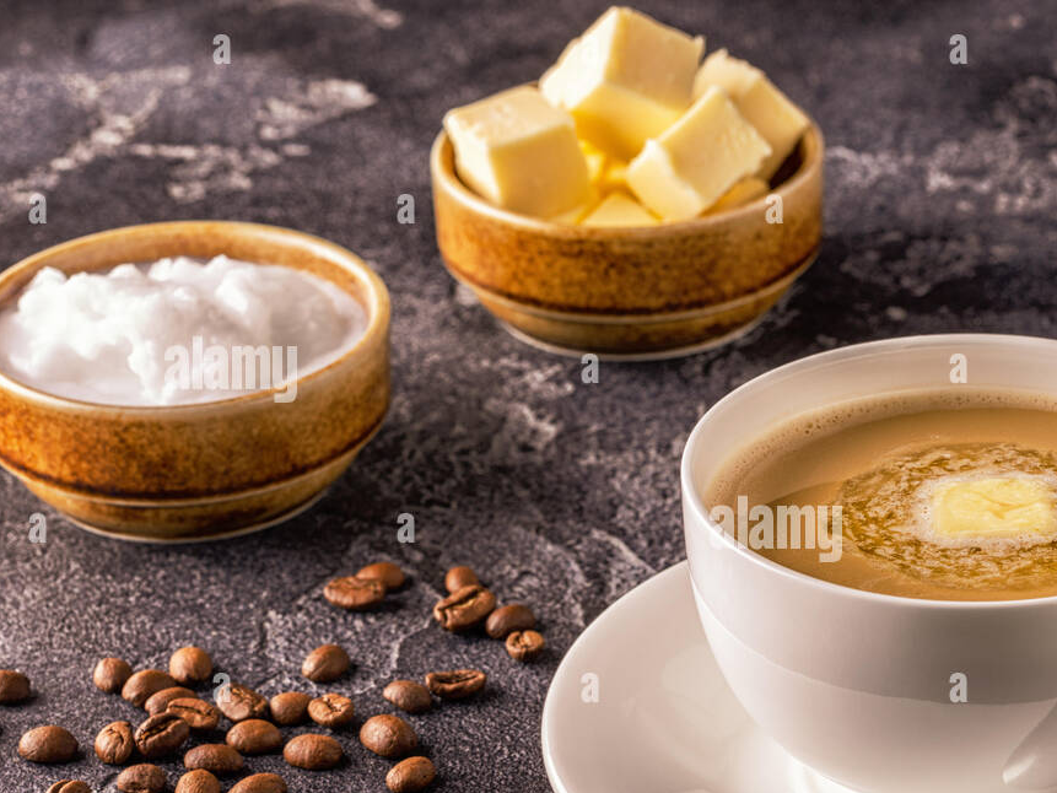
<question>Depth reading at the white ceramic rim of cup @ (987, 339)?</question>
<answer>509 mm.</answer>
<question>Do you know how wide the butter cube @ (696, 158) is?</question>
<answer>21 mm.</answer>
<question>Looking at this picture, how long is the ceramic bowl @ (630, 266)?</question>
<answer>88 mm.</answer>
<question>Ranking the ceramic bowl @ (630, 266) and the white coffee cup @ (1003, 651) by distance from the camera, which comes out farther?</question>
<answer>The ceramic bowl.</answer>
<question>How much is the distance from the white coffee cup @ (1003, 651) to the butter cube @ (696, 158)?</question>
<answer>233 mm.</answer>
